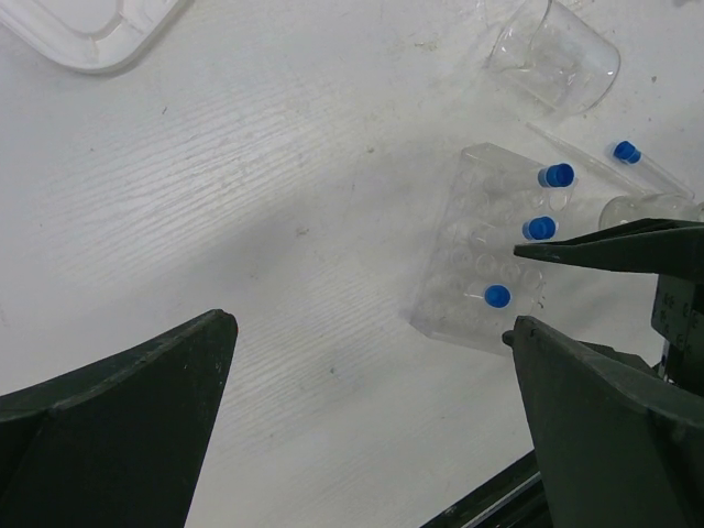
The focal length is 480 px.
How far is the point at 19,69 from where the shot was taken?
276 mm

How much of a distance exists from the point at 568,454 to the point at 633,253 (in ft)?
0.44

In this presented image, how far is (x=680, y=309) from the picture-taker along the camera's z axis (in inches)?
8.08

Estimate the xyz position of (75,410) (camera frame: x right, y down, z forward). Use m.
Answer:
(-0.044, 0.024, 0.079)

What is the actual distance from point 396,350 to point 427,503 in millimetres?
127

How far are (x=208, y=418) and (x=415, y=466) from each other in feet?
0.86

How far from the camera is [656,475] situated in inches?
2.58

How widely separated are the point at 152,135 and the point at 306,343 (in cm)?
16.1

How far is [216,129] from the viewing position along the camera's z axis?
30.0cm

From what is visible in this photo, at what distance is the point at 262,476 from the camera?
0.33 m

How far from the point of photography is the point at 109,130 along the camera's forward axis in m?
0.29

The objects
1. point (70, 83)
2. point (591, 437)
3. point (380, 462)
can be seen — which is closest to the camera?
point (591, 437)

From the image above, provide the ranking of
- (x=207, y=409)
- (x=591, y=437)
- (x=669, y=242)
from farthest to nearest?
(x=669, y=242) → (x=207, y=409) → (x=591, y=437)

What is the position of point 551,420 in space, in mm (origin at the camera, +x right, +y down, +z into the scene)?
(48, 37, 109)

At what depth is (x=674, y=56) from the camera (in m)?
0.36

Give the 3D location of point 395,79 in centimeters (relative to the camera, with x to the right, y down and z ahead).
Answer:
(3.0, -12.4, 31.9)

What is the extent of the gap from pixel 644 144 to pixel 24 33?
422 mm

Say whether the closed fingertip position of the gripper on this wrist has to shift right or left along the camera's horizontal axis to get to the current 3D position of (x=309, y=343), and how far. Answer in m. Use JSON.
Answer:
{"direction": "left", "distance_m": 0.035}

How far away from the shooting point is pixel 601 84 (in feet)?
1.02

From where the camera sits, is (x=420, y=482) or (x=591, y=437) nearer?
(x=591, y=437)

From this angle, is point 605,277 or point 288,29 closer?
point 288,29

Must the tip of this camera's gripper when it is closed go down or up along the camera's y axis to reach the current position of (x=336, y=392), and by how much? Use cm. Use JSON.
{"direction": "down", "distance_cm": 7.1}

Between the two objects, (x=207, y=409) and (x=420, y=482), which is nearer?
(x=207, y=409)

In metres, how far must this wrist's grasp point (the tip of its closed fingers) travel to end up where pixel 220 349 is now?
0.04

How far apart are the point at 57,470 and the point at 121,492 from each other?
0.066 feet

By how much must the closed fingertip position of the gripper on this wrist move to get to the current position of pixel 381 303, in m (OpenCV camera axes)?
(0.015, 0.009, 0.185)

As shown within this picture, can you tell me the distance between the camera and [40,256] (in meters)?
0.29
